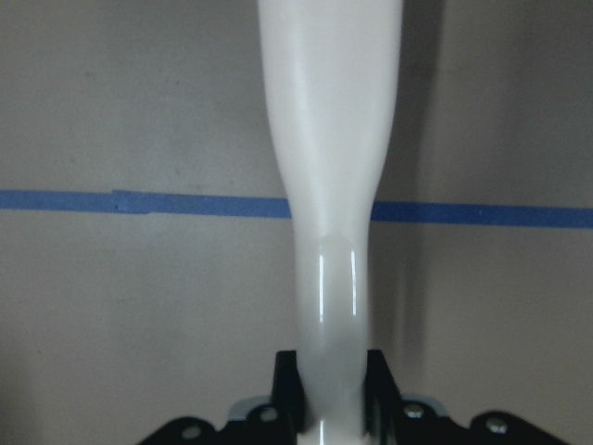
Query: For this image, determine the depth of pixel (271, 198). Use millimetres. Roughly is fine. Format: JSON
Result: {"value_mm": 199}
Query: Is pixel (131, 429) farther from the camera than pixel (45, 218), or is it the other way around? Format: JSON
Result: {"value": "pixel (131, 429)"}
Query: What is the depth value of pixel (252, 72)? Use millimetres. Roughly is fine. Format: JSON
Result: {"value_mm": 183}
